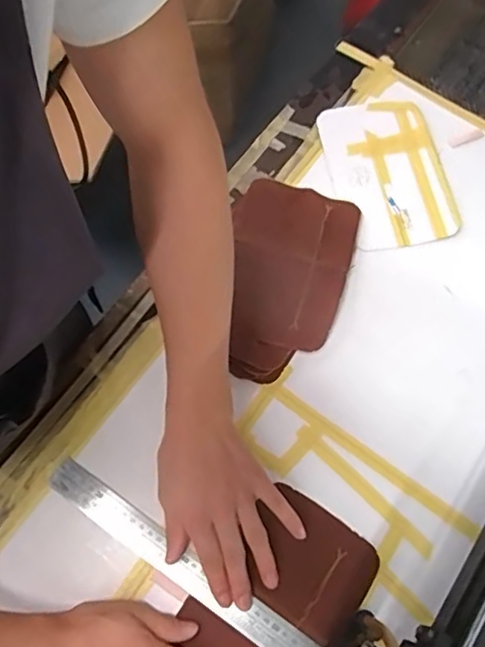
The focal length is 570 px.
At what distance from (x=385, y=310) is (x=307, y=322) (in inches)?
3.58

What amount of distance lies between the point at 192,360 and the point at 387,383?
23.1 cm

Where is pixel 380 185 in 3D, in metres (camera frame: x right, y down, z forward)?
(0.159, -0.156, 0.663)

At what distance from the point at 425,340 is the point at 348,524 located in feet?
0.687

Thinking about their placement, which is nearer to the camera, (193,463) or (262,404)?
(193,463)

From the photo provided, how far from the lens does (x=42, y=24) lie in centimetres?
28.7

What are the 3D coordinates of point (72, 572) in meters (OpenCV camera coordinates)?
(-0.152, 0.225, 0.501)

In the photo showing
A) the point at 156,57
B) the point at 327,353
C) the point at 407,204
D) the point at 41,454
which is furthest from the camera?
the point at 407,204

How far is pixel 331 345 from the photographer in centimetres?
59.4

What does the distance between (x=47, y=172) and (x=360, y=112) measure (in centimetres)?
48.5

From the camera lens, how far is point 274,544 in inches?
19.71

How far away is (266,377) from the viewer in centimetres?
56.9

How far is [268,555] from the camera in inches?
19.60

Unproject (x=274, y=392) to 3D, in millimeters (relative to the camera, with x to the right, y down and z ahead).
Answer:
(32, 71, 568)

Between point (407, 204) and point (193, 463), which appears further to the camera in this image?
point (407, 204)

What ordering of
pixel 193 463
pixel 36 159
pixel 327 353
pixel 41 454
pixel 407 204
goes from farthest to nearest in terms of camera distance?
pixel 407 204
pixel 327 353
pixel 41 454
pixel 193 463
pixel 36 159

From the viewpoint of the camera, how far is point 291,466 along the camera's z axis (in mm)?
541

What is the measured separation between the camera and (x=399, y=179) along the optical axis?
2.183 ft

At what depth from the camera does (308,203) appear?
64.4 cm

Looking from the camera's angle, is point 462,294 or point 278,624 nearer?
point 278,624

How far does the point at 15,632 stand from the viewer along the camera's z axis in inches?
15.66

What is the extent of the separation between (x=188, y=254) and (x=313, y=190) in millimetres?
271

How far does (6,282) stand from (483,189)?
0.536m
